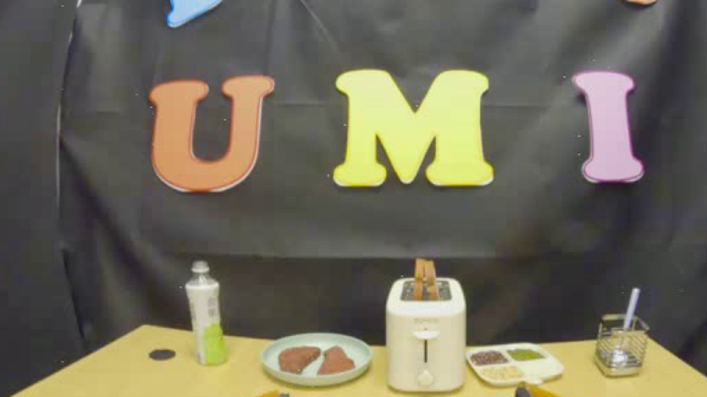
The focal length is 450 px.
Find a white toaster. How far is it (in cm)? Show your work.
Location: (424, 322)
Opposite edges: (386, 335), (464, 335)
Apparent size = 464 − 386 = 78 px
Actual size ≈ 11.9 cm
Depth = focal length × actual size ÷ apparent size = 450 × 11.9 ÷ 78 = 68.7 cm
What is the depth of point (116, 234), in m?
0.925
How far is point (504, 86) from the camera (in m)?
0.954
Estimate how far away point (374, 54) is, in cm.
96.1
